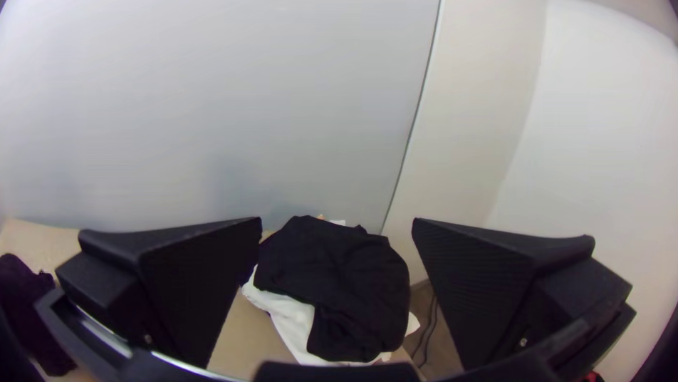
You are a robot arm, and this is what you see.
How far into the scene is pixel [439, 180], counting from the camera?
1: 180.4 cm
2: 94.1 cm
-> 2
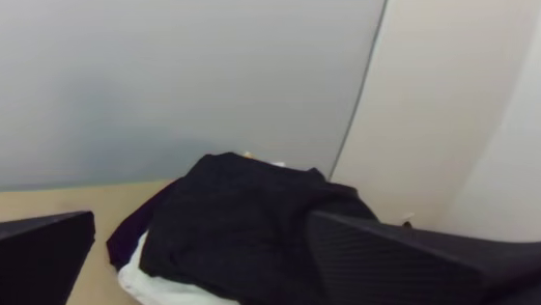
How far into the scene is pixel [115, 173], counting from the camera?
1: 31.9 cm
2: 195.9 cm
3: 107.0 cm
4: 58.4 cm
-> 4
